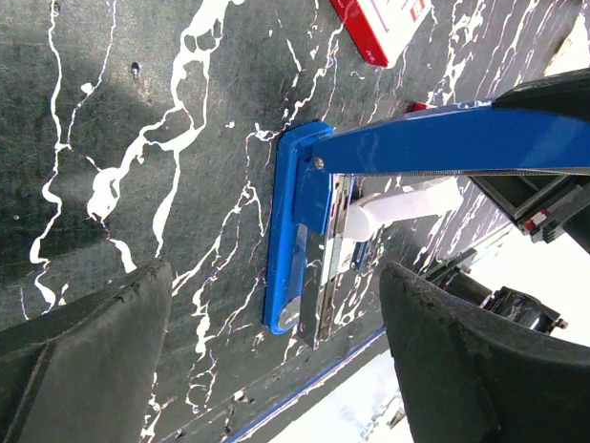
Robot, is the red-and-white box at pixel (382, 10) under 30 centimetres from your finger tips? Answer yes or no. yes
